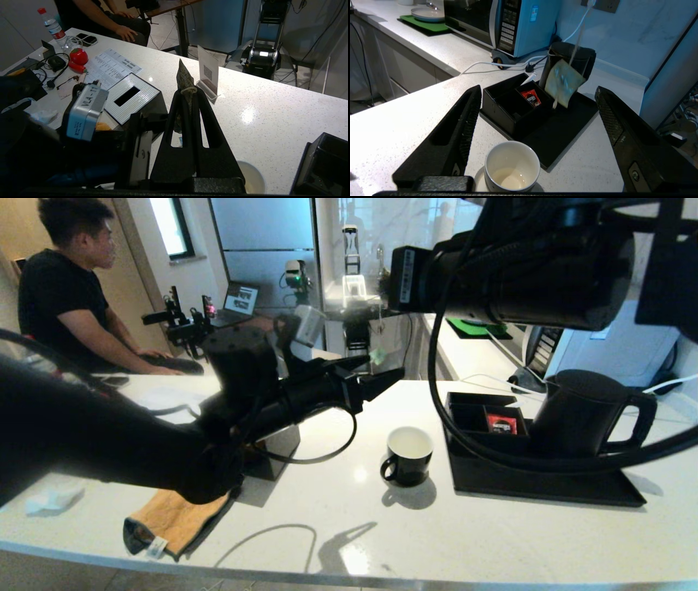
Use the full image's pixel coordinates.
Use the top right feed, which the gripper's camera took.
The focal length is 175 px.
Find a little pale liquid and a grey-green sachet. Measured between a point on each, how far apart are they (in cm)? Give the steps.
Little pale liquid: pixel (509, 178), depth ≈ 30.7 cm
Grey-green sachet: pixel (563, 81), depth ≈ 46.4 cm
Difference in the image plane ≈ 22.8 cm
Depth difference = 46.4 - 30.7 = 15.7 cm
Total distance = √(difference in the image plane² + depth difference²) = √(22.8² + 15.7²) = 27.7 cm
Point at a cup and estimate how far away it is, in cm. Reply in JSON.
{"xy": [512, 166], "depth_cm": 31.3}
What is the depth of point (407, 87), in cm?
101.7
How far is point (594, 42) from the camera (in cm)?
85.0
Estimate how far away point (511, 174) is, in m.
0.31
